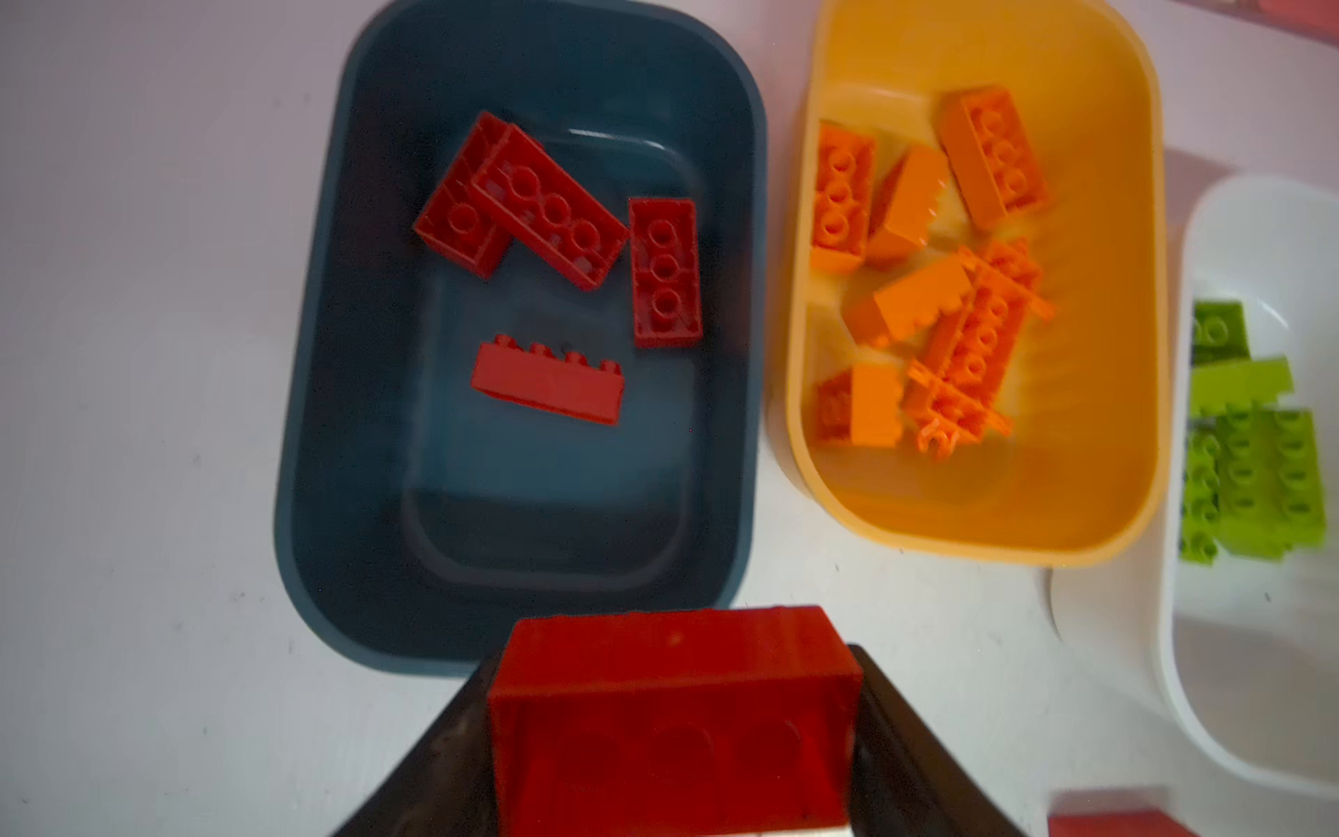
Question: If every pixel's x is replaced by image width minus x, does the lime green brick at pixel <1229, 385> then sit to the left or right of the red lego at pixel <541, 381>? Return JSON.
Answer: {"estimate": "left"}

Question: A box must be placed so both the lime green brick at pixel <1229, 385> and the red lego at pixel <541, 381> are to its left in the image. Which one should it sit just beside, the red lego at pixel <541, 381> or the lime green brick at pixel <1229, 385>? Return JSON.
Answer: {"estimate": "the lime green brick"}

